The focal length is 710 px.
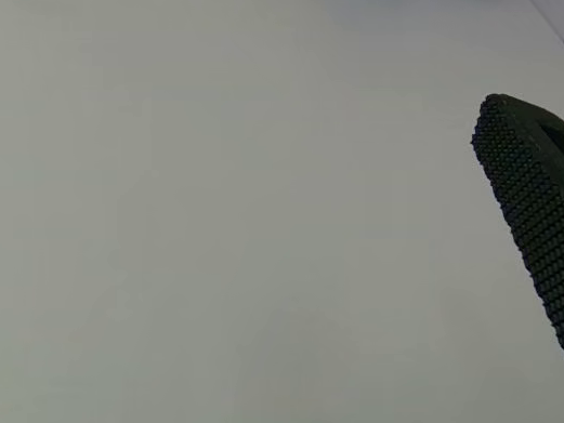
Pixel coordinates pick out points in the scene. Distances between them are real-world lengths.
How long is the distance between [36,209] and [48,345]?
6.8 centimetres

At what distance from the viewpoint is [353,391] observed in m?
0.256

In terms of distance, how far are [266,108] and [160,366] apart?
0.548 feet

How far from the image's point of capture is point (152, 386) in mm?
239

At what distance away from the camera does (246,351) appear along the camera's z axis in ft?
0.850

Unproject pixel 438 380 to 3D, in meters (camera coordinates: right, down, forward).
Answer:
(0.053, 0.059, 0.269)

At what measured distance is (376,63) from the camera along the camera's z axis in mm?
423

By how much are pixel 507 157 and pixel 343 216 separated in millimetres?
200

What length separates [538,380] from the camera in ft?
0.912

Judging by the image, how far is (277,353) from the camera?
10.29 inches

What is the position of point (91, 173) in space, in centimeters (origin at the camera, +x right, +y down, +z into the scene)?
(-8.6, -1.7, 30.8)

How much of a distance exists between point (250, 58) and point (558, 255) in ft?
1.032

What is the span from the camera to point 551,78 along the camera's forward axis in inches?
17.57

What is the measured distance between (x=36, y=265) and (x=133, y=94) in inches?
4.92

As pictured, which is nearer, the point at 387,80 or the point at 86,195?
the point at 86,195

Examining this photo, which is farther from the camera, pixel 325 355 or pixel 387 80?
pixel 387 80

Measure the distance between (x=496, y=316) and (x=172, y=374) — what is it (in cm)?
13.1

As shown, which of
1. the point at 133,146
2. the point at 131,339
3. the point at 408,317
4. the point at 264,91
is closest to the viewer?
the point at 131,339

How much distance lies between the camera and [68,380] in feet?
0.767

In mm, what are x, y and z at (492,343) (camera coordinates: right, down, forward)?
(76, 49, 286)

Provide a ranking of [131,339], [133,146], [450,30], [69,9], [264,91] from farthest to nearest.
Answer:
[450,30] → [69,9] → [264,91] → [133,146] → [131,339]

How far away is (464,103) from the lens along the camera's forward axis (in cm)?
40.8

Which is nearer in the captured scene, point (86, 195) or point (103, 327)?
point (103, 327)
